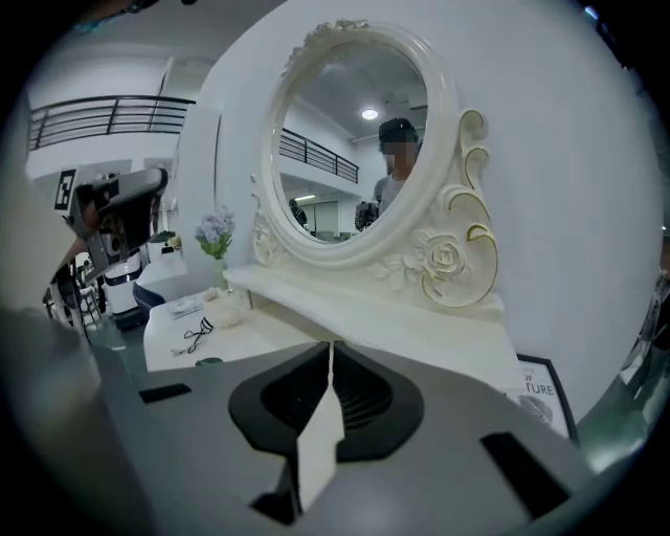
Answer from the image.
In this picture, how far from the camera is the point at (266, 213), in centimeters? 45.4
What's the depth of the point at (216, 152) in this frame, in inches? 31.4
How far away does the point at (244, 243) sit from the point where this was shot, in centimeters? 71.2
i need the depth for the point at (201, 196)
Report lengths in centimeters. 80.3
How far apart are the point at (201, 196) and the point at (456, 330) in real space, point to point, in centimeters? 134.5
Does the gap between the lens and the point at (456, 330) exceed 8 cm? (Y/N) Y
